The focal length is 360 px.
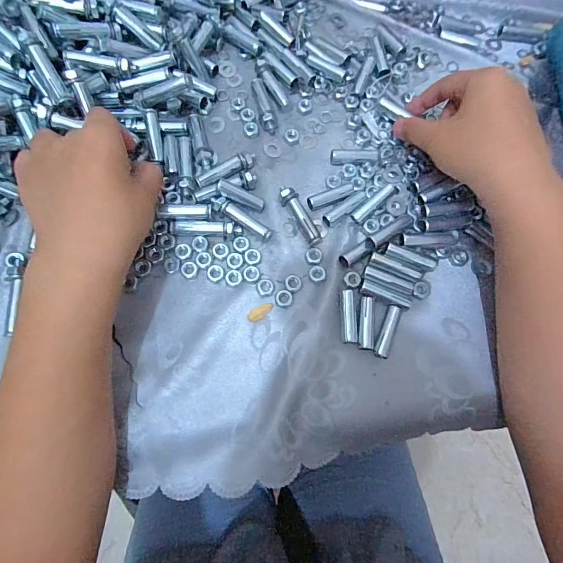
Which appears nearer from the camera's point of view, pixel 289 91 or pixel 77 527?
pixel 77 527

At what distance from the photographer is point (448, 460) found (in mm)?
977

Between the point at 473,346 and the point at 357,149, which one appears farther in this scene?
the point at 357,149

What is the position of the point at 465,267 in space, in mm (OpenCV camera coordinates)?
(147, -11, 299)

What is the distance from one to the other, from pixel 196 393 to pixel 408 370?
0.16 metres

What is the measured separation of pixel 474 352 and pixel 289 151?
22.2cm

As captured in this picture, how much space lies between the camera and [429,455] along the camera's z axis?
99.0 cm

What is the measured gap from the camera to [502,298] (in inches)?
10.35

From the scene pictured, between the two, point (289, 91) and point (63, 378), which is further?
point (289, 91)

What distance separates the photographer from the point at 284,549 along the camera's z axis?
1.246ft

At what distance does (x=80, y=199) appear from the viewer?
20.1 centimetres

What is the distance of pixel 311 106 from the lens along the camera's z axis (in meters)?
0.33

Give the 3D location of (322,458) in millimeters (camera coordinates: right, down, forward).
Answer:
(29, 128, 261)

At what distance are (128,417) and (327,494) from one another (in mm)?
311

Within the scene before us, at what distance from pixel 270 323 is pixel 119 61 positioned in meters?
0.24

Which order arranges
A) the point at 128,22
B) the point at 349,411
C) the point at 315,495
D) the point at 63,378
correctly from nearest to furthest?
1. the point at 63,378
2. the point at 349,411
3. the point at 128,22
4. the point at 315,495

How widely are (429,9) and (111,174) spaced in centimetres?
36.7

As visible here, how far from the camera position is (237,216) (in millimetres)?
288

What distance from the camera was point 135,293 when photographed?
269mm

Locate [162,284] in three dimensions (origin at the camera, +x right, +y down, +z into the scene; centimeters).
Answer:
(-9.2, 0.3, 27.4)

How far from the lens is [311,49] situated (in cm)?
34.2

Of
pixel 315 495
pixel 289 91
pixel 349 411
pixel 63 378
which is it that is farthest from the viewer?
pixel 315 495

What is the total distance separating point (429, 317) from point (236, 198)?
0.579ft
